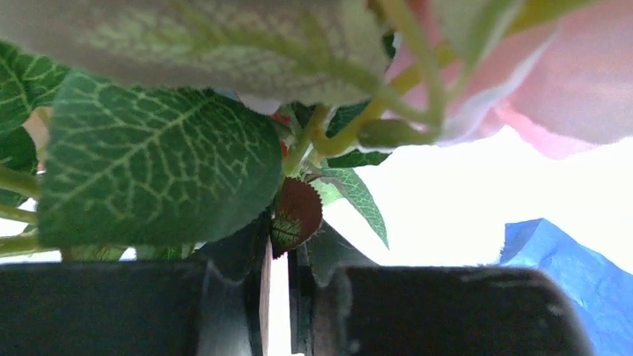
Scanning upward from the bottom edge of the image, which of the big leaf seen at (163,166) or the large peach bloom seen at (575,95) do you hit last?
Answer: the large peach bloom
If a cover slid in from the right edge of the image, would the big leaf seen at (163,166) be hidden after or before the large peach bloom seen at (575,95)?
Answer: after
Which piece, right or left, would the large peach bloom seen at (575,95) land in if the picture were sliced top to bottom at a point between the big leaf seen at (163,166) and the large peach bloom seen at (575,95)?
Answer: right
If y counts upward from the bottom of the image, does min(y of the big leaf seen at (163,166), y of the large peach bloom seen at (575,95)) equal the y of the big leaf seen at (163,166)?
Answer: yes
